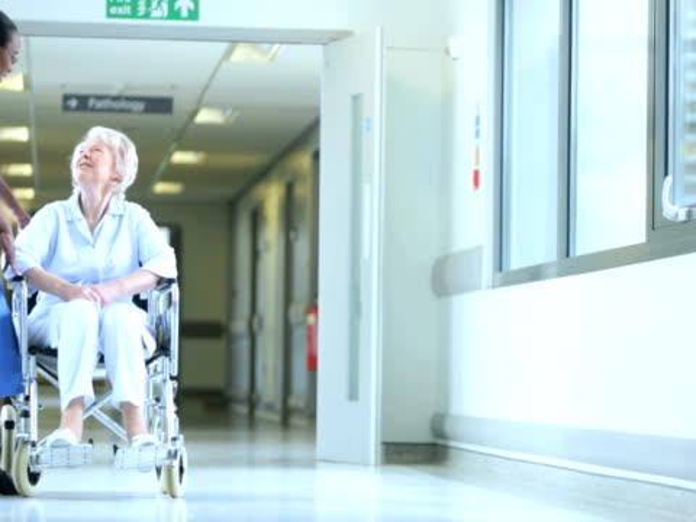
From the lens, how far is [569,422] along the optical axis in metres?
5.18

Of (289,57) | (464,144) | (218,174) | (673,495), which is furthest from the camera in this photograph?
(218,174)

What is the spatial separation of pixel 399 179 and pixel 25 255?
3.10m

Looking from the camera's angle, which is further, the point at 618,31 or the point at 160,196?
the point at 160,196

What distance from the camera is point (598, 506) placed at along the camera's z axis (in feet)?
15.2

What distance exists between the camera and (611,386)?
4.74 m

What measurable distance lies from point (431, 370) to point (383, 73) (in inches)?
62.5

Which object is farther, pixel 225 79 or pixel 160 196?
pixel 160 196

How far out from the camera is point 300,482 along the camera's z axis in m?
5.51

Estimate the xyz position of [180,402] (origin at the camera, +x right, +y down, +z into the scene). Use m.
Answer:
(-2.28, 1.93, 19.85)

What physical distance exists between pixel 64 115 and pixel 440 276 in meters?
6.73

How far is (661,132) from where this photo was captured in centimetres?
454

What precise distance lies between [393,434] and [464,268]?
3.52 feet

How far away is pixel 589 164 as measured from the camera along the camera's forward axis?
5.83 m

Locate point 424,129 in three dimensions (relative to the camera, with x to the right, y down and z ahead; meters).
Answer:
(0.39, -0.68, 7.48)

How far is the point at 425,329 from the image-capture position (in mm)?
7436

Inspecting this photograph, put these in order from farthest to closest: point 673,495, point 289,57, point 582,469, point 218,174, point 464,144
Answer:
1. point 218,174
2. point 289,57
3. point 464,144
4. point 582,469
5. point 673,495

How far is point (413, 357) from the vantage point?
742cm

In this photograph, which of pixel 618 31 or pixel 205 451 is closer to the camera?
pixel 618 31

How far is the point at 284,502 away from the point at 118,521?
0.82 m

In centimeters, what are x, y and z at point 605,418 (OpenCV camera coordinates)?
(85, 52, 478)

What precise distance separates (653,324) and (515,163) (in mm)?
2286

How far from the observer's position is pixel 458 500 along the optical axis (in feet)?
15.5
